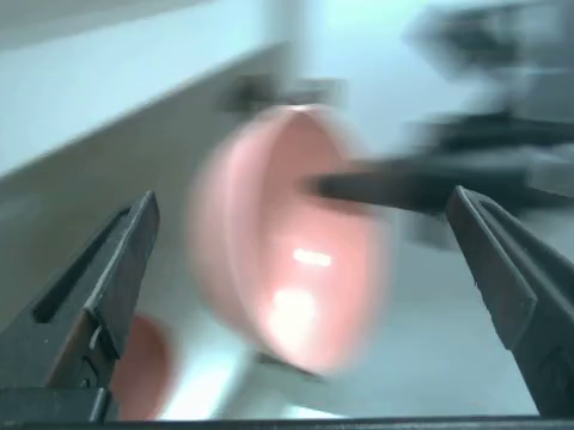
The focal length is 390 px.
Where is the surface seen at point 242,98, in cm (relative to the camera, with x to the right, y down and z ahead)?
(-4.5, -11.8, 39.4)

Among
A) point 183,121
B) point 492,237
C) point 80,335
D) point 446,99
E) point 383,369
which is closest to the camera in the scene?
point 80,335

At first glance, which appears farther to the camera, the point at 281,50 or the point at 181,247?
the point at 181,247

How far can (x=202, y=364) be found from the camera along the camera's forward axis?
0.400m

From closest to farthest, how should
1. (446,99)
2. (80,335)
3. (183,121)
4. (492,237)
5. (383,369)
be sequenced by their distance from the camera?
(80,335), (492,237), (446,99), (183,121), (383,369)

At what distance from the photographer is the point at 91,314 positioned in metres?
0.079

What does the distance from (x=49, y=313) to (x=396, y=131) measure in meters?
0.341

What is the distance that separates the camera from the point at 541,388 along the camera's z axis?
8.3 cm

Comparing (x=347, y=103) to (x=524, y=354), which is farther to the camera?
(x=347, y=103)

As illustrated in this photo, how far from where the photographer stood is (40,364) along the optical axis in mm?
65

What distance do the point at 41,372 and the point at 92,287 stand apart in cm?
2.2

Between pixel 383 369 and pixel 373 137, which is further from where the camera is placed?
pixel 383 369

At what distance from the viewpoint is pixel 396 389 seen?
1.870 feet

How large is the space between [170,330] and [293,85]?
11.63 inches

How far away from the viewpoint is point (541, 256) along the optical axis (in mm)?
93

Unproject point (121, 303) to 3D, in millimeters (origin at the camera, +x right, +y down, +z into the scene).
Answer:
(-40, 22, 93)

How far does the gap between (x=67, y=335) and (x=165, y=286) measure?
0.443 m

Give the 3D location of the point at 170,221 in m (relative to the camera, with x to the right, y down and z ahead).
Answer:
(-0.162, 0.009, 0.541)

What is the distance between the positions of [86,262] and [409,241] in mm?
389

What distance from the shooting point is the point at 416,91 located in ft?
1.131

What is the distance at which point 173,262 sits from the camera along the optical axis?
0.532 meters

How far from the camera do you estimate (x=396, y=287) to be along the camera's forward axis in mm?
466

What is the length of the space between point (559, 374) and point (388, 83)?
31.0cm
